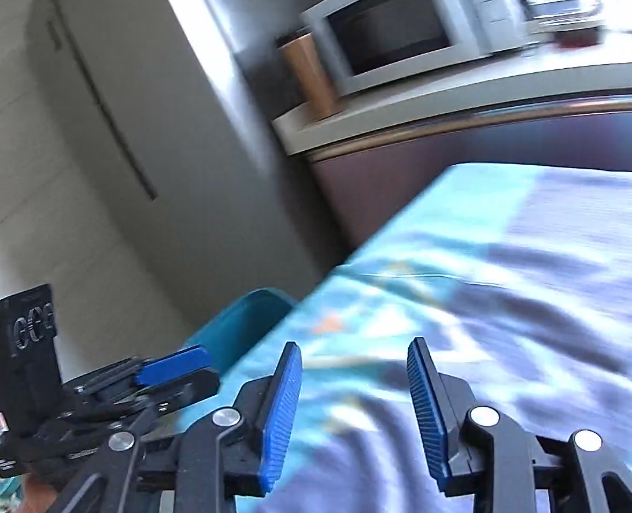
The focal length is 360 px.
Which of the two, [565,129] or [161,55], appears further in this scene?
[161,55]

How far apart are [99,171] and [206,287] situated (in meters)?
0.595

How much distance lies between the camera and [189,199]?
0.896 m

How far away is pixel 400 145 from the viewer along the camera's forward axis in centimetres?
60.6

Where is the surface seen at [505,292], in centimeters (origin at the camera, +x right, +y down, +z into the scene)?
(13.6, 2.6, 23.1)

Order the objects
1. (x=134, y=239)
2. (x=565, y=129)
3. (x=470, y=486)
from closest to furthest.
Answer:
1. (x=470, y=486)
2. (x=565, y=129)
3. (x=134, y=239)

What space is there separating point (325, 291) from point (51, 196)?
1.330 m

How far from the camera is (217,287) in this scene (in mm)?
1141

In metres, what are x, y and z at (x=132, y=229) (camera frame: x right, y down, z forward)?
(-0.713, -0.108, 1.242)

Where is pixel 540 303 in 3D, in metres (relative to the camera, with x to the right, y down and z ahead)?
(0.152, 0.032, 0.206)

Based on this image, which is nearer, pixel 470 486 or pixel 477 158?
pixel 470 486

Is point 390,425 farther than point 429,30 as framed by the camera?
No

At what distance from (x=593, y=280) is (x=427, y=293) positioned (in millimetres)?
133

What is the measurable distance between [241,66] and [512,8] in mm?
565

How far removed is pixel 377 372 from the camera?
0.235m

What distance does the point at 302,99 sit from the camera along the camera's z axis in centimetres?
76.1

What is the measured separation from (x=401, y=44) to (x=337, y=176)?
1.071 ft

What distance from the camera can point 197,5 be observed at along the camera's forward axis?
1.851 ft

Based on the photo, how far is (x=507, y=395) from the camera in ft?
0.564

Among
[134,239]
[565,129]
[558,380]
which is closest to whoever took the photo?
[558,380]

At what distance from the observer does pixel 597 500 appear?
39 mm

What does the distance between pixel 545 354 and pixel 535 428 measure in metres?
0.051

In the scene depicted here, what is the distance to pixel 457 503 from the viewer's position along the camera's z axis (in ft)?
0.450
